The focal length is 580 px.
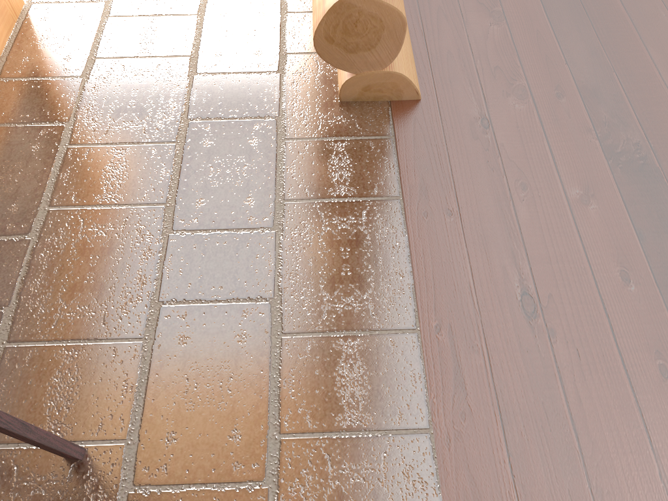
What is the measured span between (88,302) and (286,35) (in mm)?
1460

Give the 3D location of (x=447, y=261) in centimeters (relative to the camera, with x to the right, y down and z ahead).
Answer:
(37, 4, 188)

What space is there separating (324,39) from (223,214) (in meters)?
0.73

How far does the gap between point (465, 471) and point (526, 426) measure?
22cm

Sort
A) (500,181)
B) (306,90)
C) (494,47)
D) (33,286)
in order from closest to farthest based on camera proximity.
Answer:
(33,286) < (500,181) < (306,90) < (494,47)

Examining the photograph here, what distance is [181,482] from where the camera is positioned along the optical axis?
4.91 feet

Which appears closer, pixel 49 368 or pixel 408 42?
pixel 49 368

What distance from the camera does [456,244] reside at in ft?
6.29

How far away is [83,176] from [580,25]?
2210 millimetres

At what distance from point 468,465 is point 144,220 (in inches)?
50.8

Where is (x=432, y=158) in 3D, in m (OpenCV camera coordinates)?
(0.36, -0.34, 2.14)

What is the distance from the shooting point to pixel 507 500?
147 centimetres

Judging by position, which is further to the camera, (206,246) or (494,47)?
(494,47)

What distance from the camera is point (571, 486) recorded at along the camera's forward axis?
4.88 ft

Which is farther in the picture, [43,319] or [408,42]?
[408,42]

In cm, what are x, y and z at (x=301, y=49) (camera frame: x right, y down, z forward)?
(-14, -87, 251)

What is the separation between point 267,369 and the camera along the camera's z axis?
1.67 meters

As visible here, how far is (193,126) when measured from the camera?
88.2 inches

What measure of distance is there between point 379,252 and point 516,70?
43.6 inches

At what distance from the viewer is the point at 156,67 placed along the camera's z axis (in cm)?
244

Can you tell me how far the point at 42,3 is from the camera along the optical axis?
8.88 feet

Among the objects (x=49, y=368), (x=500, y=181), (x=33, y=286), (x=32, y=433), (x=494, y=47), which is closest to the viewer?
(x=32, y=433)

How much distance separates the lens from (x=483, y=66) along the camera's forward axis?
96.0 inches
